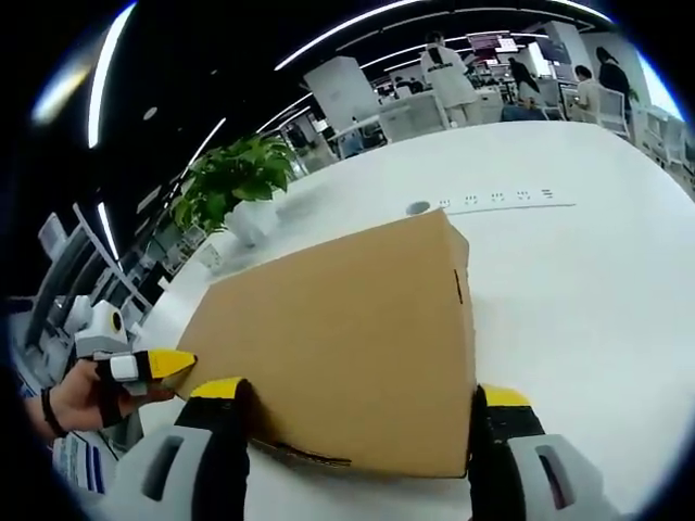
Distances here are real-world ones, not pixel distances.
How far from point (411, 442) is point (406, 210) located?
0.348 meters

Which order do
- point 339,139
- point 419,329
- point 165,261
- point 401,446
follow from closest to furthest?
point 401,446
point 419,329
point 339,139
point 165,261

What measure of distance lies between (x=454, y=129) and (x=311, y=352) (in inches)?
34.48

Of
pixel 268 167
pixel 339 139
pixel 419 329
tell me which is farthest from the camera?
pixel 339 139

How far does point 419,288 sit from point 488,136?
0.660m

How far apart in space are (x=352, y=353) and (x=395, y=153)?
73.2cm

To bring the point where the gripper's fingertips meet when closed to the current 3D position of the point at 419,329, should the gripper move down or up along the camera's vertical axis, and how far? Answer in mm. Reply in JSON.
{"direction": "up", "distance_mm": 35}

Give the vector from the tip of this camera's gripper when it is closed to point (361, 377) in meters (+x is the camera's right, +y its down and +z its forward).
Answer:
(-0.010, -0.015, -0.040)

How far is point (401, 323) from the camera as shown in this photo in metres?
0.096

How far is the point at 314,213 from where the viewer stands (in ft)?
1.812

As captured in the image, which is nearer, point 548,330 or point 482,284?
point 548,330

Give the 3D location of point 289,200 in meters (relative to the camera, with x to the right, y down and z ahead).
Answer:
(-0.268, -0.305, 0.821)

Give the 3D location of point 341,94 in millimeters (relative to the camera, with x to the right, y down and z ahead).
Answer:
(-399, -4216, 3988)

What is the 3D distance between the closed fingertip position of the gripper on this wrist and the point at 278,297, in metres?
0.083

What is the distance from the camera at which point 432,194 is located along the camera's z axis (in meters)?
0.360

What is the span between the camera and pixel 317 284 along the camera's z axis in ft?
0.461

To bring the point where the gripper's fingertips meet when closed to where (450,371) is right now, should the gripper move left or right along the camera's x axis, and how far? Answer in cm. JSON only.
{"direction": "right", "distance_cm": 2.1}

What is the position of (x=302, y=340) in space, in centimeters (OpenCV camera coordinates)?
(-3.0, 3.2, 11.6)

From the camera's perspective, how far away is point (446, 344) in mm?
81

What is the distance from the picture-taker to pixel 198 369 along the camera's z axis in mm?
145

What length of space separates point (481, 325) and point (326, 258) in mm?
137

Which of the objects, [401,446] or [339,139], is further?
[339,139]

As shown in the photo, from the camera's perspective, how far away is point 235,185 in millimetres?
470

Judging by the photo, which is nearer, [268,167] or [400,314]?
[400,314]

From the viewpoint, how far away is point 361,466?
6.1 centimetres

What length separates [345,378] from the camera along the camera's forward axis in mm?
90
